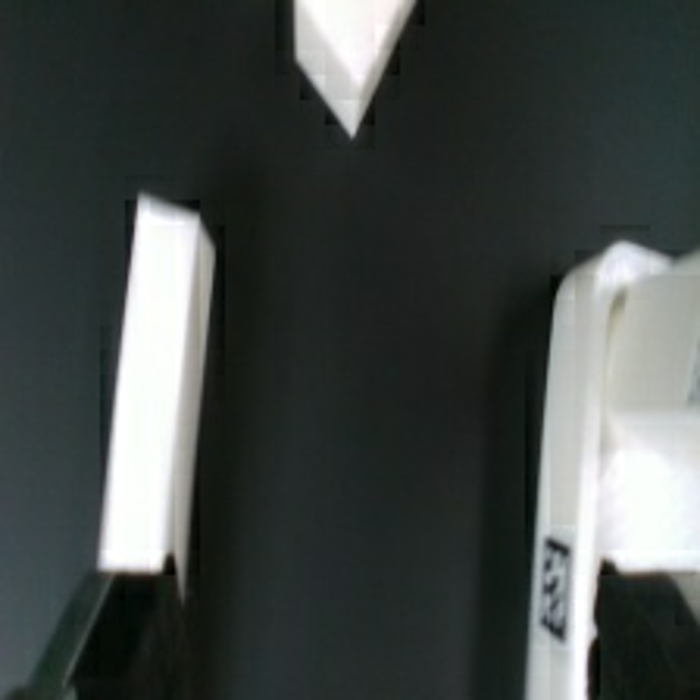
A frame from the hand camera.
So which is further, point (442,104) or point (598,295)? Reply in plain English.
Between point (442,104) and point (598,295), the more distant from the lens is point (442,104).

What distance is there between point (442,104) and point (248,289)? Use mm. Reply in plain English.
The distance separating point (442,104) and point (248,289) is roughly 92mm.

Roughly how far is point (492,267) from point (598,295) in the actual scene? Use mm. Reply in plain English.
The segment joining point (492,267) and point (598,295) has a length of 42mm.

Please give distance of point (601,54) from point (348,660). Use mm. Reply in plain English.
Point (601,54) and point (348,660) are 182mm apart.

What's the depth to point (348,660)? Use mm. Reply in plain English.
Along the camera's viewing axis, point (348,660) is 193mm out.

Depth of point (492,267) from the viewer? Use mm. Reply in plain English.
Relative to the camera, point (492,267) sits at a depth of 208mm.

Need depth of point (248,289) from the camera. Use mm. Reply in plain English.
From the lens, point (248,289) is about 198mm away.

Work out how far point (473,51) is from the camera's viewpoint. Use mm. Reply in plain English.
Measured from the camera, point (473,51) is 213mm away.

